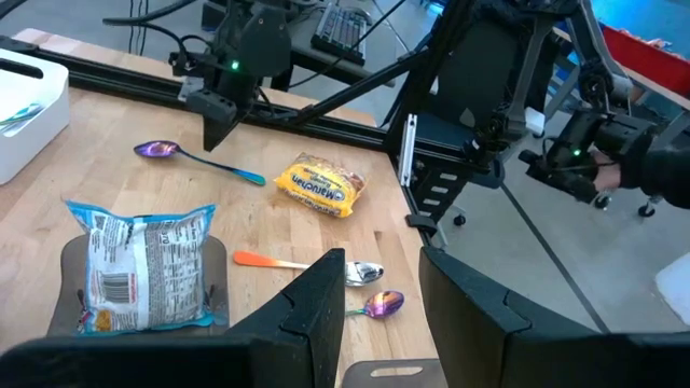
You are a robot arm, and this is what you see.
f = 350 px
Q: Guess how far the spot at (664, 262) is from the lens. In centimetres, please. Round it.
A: Around 277 cm.
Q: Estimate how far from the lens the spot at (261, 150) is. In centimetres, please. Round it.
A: The spot at (261, 150) sits about 64 cm away.
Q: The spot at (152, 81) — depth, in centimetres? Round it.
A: That's 66 cm.
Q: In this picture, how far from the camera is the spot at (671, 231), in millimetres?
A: The spot at (671, 231) sits about 3292 mm away.
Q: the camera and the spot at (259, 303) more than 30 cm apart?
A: Yes.
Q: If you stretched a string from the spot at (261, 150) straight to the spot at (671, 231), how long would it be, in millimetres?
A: They're about 4204 mm apart.
